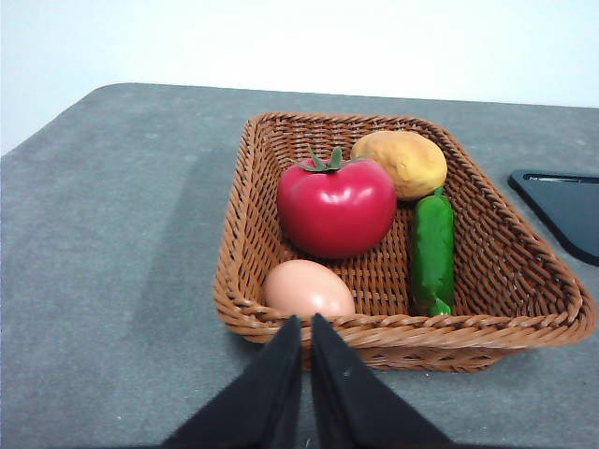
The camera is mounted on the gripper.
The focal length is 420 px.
[INFO] foreground pick, the point at (361,36) vs the point at (231,215): point at (231,215)
[INFO] the point at (516,300) z distance from camera (inches): 10.0
[INFO] less depth (the point at (208,294) vs the point at (242,315)): point at (242,315)
[INFO] Distance (the point at (361,36), the point at (516,300)) (inches): 20.9
[INFO] range the point at (208,294) to the point at (57,400) (inches): 4.2
[INFO] Euclidean the point at (105,114)–the point at (242,315) (inches): 19.2
[INFO] nearer of the point at (105,114) and the point at (57,400): point at (57,400)
